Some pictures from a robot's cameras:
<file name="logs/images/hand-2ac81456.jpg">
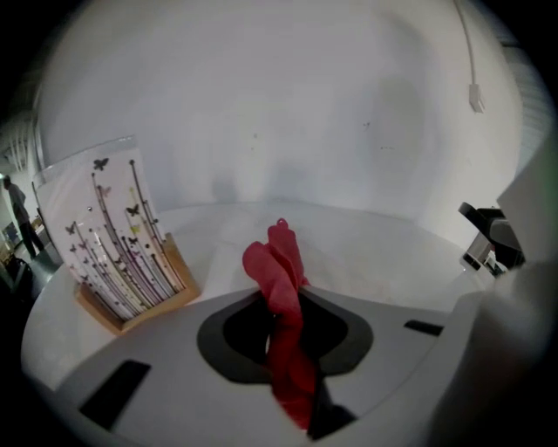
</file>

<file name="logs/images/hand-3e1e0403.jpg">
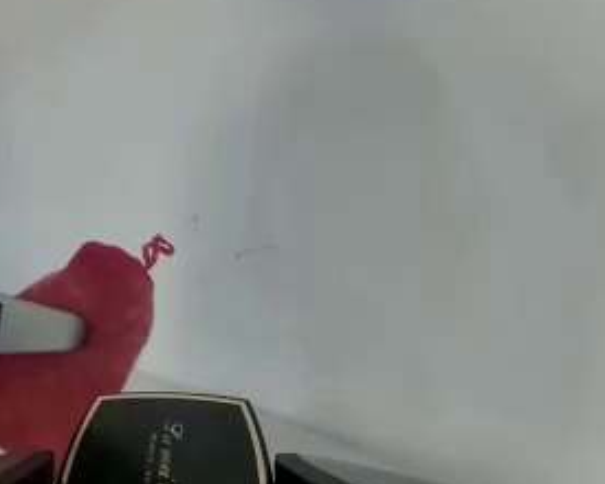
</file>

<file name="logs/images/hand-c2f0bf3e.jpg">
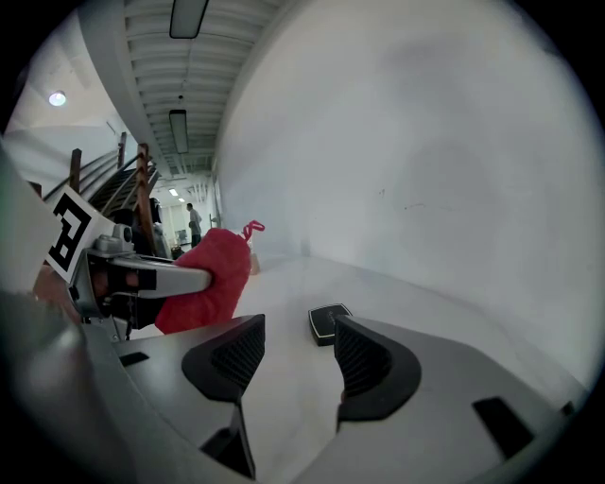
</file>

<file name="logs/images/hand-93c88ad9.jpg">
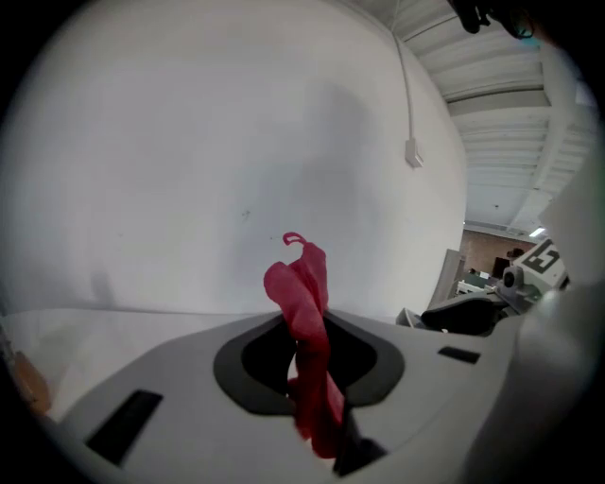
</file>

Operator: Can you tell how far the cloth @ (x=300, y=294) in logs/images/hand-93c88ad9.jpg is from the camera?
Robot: Roughly 95mm
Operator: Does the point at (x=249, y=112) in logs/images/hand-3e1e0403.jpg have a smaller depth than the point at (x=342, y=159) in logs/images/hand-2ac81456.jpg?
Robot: No
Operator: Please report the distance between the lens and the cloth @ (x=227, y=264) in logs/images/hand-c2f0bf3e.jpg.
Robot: Roughly 148mm
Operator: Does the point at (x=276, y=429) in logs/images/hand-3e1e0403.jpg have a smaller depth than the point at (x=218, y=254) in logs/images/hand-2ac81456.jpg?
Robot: No
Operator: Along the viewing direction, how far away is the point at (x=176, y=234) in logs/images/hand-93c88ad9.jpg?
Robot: Roughly 199mm
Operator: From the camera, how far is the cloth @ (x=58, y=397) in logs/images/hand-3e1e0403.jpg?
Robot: Roughly 141mm
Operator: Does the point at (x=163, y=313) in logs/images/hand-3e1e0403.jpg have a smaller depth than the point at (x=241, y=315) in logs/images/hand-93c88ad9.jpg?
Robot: No
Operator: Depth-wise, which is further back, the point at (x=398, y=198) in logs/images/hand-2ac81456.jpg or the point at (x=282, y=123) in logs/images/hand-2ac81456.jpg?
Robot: The point at (x=398, y=198) in logs/images/hand-2ac81456.jpg
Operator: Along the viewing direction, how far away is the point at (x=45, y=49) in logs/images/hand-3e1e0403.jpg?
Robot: Roughly 442mm
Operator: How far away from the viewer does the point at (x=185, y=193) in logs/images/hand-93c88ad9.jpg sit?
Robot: Roughly 194mm
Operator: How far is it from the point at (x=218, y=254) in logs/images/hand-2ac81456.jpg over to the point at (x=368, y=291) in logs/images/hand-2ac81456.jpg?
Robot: Roughly 219mm
